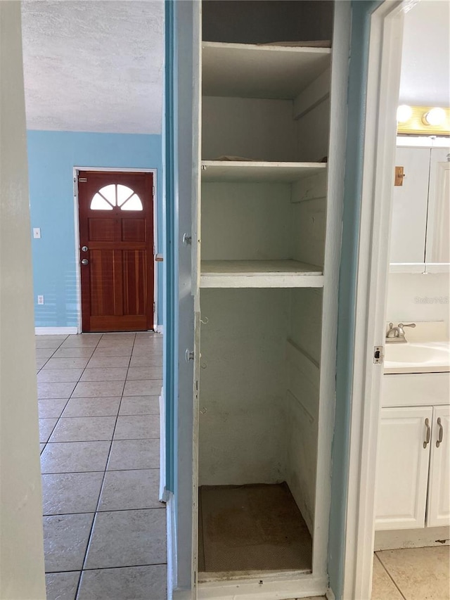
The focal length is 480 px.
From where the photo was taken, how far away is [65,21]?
2.50 metres

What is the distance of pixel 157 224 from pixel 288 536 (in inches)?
169

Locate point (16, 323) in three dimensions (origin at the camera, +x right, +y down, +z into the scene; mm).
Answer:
(-269, 31, 617)

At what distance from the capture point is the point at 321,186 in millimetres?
1703

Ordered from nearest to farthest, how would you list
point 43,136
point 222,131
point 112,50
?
point 222,131
point 112,50
point 43,136

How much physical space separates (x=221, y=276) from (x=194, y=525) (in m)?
0.80

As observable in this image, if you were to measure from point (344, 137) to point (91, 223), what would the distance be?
453cm

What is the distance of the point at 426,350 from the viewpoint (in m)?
2.28

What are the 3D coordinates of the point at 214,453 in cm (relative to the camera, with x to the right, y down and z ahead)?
(-5, 73, 227)

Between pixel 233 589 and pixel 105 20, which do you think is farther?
pixel 105 20

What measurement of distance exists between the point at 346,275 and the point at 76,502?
1719mm

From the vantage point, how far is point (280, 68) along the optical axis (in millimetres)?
1648

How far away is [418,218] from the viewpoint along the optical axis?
235 centimetres

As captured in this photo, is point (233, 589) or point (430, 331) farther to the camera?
point (430, 331)

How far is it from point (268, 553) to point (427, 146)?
197cm

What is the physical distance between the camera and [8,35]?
22.3 inches

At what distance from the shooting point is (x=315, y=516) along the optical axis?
5.65 feet

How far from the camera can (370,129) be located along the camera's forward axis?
4.83ft

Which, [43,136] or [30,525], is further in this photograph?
[43,136]

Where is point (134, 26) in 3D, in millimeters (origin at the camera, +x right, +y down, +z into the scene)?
(-483, -1463, 2557)

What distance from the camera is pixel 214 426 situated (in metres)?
2.25

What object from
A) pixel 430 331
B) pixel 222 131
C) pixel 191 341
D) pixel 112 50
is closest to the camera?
pixel 191 341

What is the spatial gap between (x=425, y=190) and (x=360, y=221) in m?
1.03
